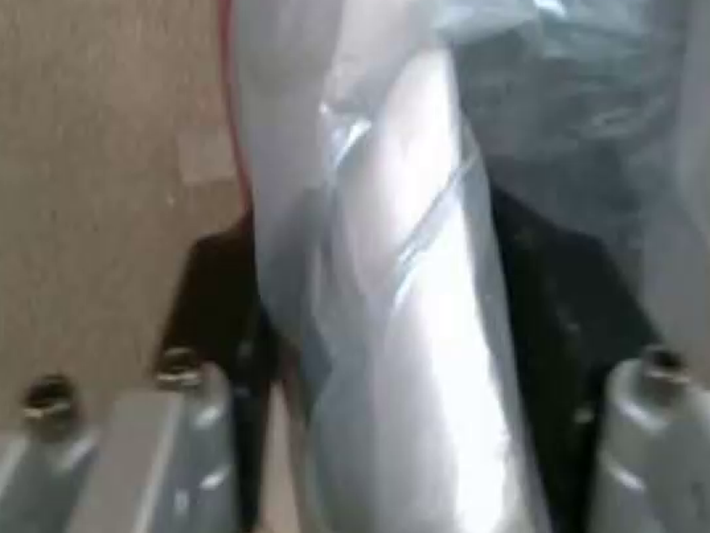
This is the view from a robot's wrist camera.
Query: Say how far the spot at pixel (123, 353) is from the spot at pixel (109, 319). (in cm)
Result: 1.4
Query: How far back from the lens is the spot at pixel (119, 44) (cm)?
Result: 32.4
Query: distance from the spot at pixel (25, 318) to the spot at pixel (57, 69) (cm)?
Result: 9.5
